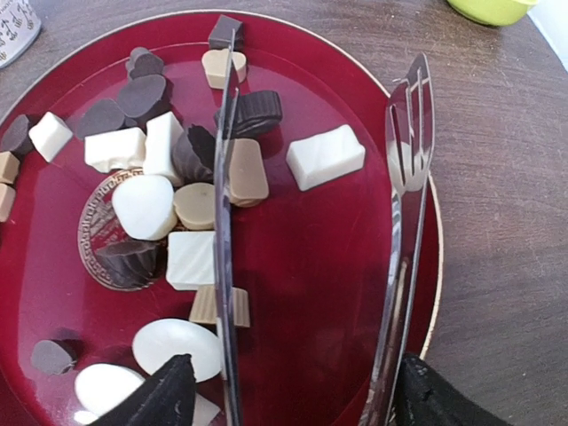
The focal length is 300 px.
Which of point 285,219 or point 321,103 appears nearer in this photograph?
point 285,219

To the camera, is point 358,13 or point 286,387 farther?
point 358,13

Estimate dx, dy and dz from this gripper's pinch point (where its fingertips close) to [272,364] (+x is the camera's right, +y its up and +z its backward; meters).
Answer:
(-0.009, -0.014, -0.030)

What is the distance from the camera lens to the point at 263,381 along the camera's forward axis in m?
0.120

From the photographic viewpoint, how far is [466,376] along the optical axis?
0.387 ft

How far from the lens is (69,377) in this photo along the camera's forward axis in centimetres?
11.5

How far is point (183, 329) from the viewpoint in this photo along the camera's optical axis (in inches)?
4.41

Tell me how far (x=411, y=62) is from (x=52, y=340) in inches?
11.21

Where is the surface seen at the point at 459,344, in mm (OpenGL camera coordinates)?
(86, -67, -124)

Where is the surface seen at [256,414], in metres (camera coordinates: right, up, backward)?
(-0.014, -0.091, -0.114)

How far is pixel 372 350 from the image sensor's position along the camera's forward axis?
4.81 inches

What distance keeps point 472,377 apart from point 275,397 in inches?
3.93

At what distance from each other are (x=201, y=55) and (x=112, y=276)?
15.5 centimetres

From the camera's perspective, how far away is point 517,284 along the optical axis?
0.133m

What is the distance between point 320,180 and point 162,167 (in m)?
0.077

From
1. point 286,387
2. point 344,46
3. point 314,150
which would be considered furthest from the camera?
point 344,46

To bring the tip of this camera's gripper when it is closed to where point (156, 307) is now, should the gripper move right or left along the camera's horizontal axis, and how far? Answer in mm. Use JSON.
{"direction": "left", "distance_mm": 65}

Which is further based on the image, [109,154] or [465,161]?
[465,161]

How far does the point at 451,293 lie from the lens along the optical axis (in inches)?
5.26

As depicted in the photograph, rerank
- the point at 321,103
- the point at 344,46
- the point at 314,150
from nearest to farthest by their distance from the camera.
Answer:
the point at 314,150 → the point at 321,103 → the point at 344,46

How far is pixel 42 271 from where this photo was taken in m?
0.135

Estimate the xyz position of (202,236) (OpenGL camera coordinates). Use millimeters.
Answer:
(-37, -11, -126)

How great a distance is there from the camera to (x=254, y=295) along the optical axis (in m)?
0.133

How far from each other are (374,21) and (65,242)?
10.69 inches

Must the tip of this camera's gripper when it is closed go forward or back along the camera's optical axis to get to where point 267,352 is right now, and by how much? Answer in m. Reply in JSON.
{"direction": "forward", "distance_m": 0.032}

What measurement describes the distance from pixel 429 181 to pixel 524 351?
0.115m

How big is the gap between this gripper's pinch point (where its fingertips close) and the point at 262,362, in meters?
0.036
